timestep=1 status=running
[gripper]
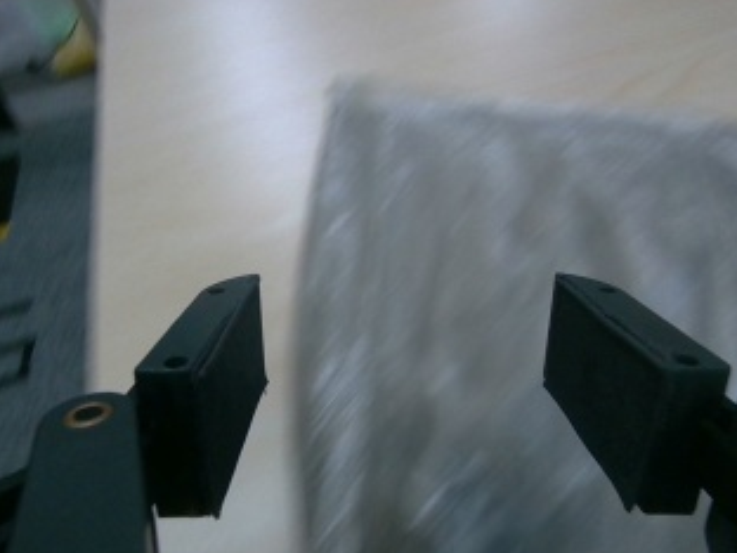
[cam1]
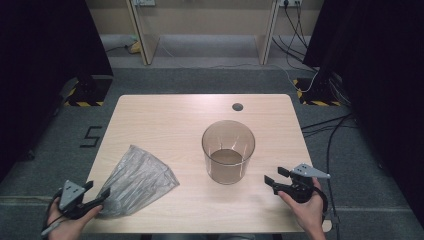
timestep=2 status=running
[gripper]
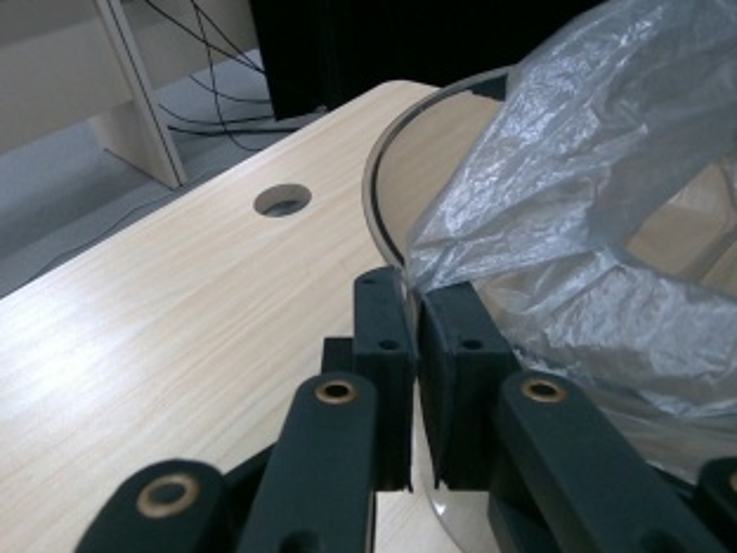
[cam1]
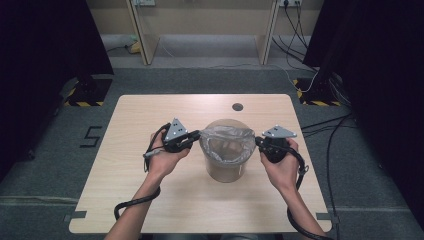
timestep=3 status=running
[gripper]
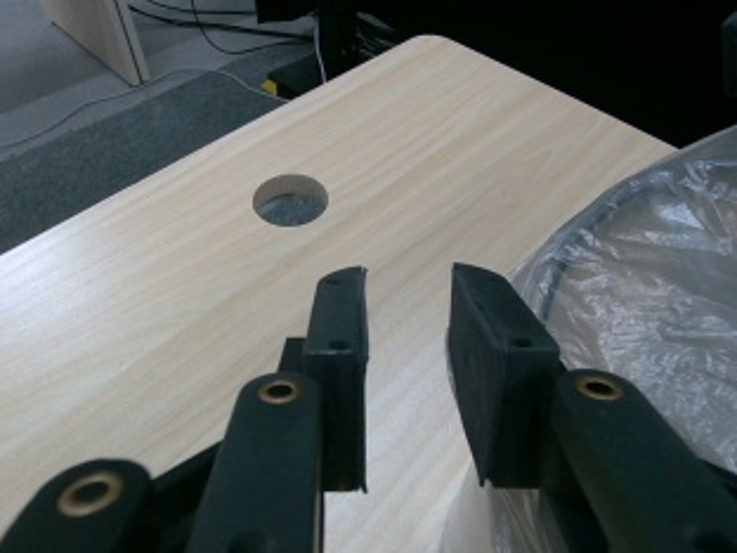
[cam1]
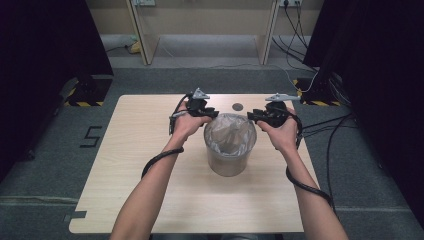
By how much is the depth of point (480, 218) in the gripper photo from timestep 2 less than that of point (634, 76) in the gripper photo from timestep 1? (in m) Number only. 0.178
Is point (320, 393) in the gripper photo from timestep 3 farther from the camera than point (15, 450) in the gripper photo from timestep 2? no
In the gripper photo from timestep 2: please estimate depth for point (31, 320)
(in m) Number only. 0.360
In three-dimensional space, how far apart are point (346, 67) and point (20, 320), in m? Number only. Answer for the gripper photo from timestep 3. 1.383
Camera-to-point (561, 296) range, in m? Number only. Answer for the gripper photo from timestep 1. 0.098
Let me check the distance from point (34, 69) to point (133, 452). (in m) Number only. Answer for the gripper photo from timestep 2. 1.420
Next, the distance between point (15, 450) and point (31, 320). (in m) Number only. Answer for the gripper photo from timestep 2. 0.111
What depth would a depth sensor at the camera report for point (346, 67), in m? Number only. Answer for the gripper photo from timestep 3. 1.501
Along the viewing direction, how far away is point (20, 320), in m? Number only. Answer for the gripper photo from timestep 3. 0.280
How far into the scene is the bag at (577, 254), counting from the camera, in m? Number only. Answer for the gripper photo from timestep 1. 0.206
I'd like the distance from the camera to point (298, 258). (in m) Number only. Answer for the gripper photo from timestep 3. 0.315
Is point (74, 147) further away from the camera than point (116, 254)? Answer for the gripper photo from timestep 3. yes
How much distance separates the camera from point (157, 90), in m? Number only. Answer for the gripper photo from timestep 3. 1.510
